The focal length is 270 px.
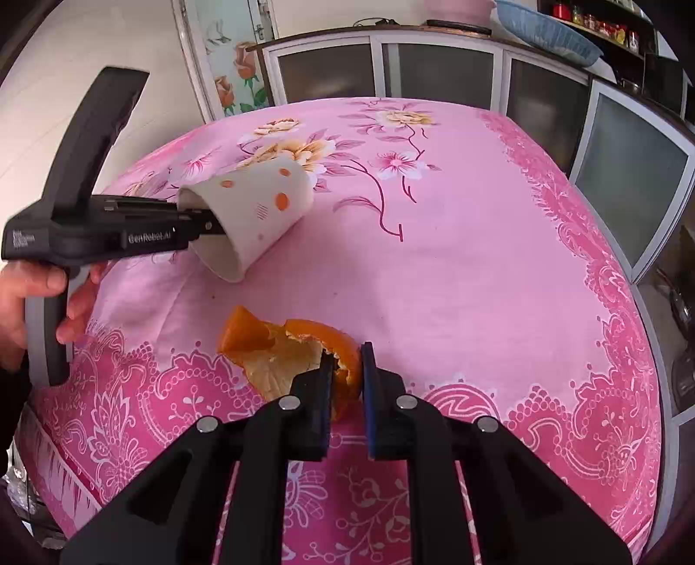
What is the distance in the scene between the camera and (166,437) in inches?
4.02

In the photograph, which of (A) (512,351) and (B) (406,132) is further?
(B) (406,132)

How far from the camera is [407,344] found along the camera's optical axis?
0.13m

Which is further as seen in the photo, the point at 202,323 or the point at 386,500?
the point at 202,323

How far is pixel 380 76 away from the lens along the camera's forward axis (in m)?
0.78

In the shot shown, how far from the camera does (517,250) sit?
16.4cm

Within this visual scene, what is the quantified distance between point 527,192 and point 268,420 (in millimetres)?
275

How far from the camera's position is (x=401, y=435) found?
0.226ft

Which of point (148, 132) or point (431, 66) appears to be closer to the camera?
point (431, 66)

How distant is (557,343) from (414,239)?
118mm

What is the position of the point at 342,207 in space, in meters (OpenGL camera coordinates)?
(-0.004, 0.061, -0.211)

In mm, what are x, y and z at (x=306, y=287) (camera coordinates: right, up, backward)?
(-25, -3, -162)

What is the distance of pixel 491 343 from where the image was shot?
0.12m

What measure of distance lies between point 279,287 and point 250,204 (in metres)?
0.06

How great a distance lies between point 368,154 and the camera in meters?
0.27

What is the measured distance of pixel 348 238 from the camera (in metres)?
0.19

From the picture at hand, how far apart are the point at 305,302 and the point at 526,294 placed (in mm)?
138
